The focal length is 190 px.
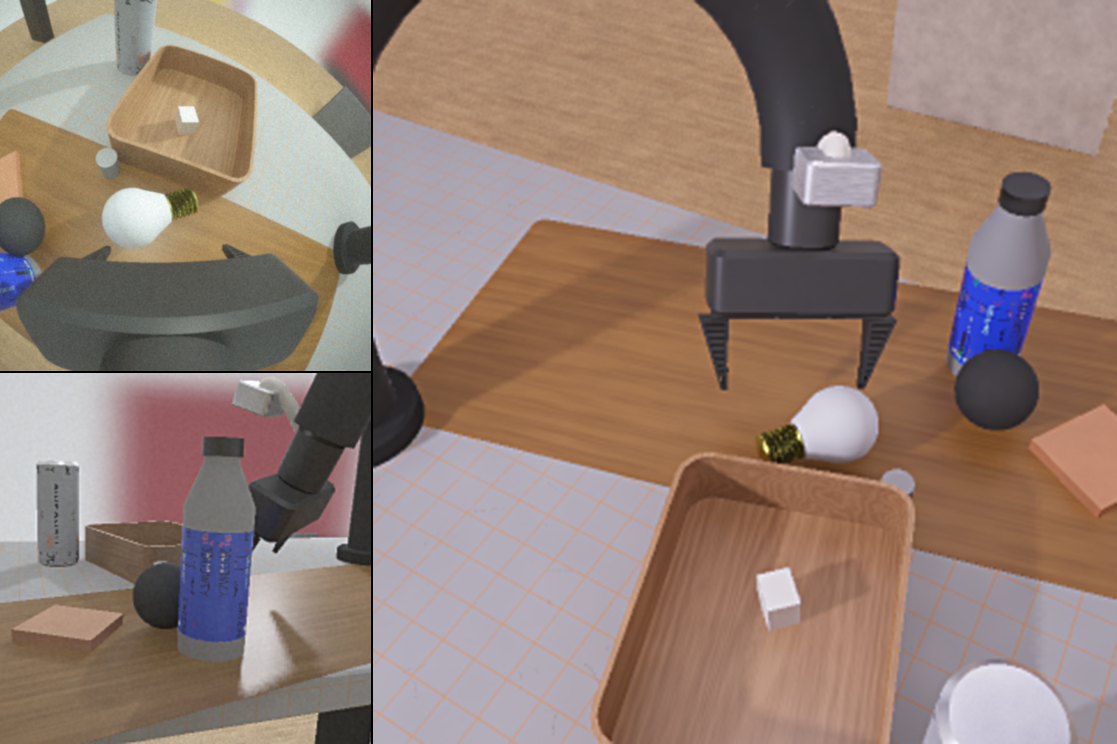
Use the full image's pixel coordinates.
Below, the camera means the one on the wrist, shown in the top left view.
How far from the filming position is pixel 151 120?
22.2cm

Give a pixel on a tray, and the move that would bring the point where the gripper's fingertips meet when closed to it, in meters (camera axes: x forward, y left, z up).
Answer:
(214, 134), offset (0.091, -0.052, 0.117)

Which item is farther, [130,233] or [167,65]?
[167,65]

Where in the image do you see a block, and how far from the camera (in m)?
(186, 120), 0.202 m

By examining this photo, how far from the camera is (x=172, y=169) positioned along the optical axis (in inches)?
7.08

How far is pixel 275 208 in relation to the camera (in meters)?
0.225

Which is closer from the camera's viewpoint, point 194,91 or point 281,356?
point 281,356

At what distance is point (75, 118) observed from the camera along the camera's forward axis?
20.4 cm

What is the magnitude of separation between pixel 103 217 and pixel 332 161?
39.3cm

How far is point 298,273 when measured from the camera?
0.204m

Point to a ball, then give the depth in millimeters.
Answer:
(18, 226), 107 millimeters

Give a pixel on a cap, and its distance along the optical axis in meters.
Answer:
(108,163), 0.163 meters

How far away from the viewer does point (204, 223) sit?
0.197 m

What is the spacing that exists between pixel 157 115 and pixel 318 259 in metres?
0.304

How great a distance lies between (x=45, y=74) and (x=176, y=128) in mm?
252

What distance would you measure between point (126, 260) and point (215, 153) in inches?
6.13

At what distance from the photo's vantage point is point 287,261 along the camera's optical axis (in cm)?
20.5

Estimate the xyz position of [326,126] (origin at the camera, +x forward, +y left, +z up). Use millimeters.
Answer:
(1685, -1630, 652)

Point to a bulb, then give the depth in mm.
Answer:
(144, 214), 137 mm

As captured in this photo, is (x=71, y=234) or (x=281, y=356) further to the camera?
(x=71, y=234)

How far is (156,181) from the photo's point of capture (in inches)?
7.90

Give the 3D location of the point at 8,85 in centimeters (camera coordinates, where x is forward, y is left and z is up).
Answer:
(19.6, 31.2, 18.4)

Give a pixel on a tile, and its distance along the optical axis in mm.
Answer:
(0, 182), 145 mm
